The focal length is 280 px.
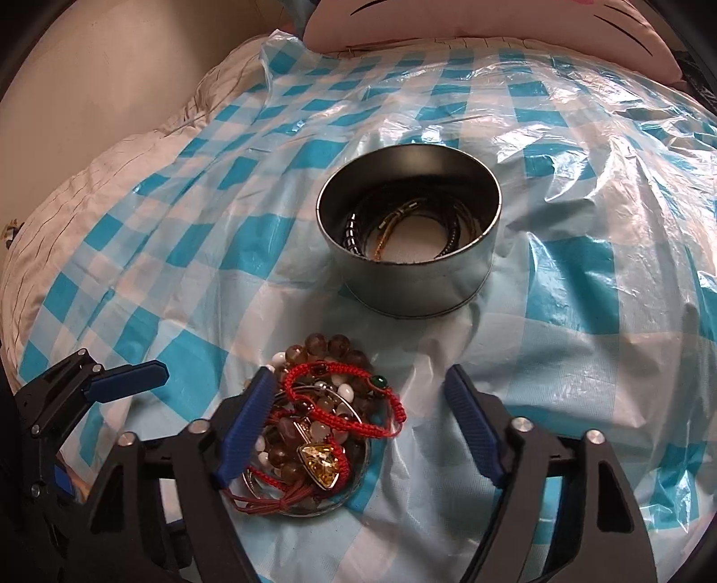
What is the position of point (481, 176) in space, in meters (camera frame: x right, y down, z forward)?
(0.067, -0.069, 0.131)

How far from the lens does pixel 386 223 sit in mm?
177

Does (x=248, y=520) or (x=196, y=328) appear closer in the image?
(x=248, y=520)

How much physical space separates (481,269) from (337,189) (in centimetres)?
9.4

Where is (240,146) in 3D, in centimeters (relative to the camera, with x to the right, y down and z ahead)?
(-18.4, -23.8, 34.8)

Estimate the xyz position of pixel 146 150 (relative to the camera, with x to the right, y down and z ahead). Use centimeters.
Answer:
(-40.8, -28.7, 34.7)

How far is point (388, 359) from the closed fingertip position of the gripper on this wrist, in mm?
17

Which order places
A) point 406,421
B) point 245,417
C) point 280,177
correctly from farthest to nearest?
point 280,177 → point 406,421 → point 245,417

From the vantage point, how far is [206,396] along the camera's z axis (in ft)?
0.479

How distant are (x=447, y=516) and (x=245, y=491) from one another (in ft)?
0.322

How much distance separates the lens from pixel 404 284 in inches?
4.81

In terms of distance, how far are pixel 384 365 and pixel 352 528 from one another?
0.082 meters

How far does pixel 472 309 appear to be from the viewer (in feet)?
0.444

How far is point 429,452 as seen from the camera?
10.4 cm

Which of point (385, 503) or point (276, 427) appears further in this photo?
point (276, 427)

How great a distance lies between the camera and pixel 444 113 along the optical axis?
238 millimetres

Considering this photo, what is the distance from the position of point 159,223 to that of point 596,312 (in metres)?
0.423

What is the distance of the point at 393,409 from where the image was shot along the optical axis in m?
0.112

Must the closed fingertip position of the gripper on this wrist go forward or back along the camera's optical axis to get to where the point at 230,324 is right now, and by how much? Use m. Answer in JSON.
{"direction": "forward", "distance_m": 0.040}

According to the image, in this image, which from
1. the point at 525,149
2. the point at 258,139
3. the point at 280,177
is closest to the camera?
the point at 525,149

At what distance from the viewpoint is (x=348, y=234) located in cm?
16.4

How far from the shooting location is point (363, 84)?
39.7 cm

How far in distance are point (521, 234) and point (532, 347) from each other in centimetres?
7.2

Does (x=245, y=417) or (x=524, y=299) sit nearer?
(x=245, y=417)

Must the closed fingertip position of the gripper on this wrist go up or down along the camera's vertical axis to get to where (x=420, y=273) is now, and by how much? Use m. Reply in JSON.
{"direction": "up", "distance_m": 0.048}

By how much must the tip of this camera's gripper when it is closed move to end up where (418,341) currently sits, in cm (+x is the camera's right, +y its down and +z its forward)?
(2.9, -1.6, 0.9)

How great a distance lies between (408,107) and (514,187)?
0.195 m
